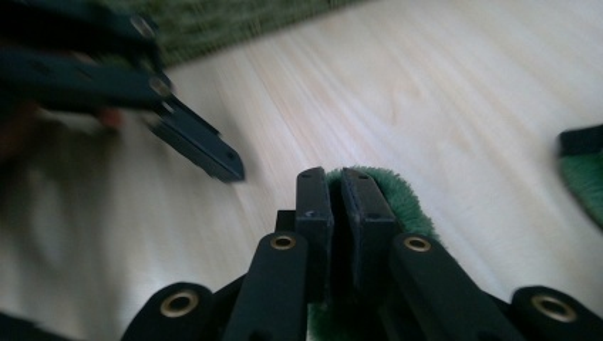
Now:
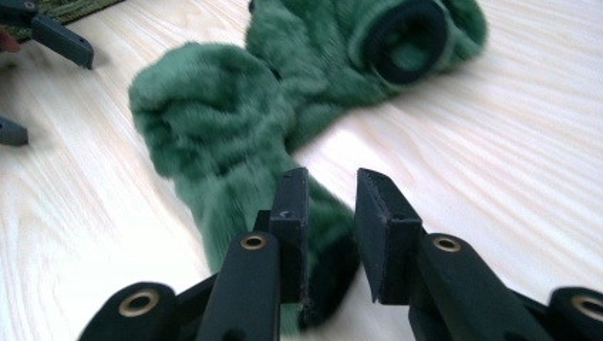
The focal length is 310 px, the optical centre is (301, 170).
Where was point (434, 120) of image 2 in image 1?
out of view
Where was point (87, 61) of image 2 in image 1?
[228, 179]
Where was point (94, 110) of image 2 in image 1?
hidden
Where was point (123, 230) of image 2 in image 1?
out of view
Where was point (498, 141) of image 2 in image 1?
out of view
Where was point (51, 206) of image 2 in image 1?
out of view
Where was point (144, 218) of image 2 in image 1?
out of view
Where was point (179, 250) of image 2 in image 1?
out of view
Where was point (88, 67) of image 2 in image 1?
[226, 179]
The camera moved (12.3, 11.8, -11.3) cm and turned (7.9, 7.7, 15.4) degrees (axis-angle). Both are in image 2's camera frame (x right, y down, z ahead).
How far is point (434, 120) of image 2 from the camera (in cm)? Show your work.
In image 1: out of view, so can't triangulate
Estimated depth ≈ 19.5 cm
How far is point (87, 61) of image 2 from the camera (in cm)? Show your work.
In image 1: (228, 179)
Lens distortion: small
Without the rotation = (228, 179) rotated by (-7.9, -7.7, -15.4) degrees = (192, 249)
Disparity in y = 249 - 61 = 188 px
Pixels from centre = 249 - 170 = 79 px
Depth = (focal length × move down - pixels from centre × move ahead) / disparity = (310 × 11.8 - 79 × (-11.3)) / 188 = (3658 - (-892.7)) / 188 = 4550.7 / 188 = 24.2 cm
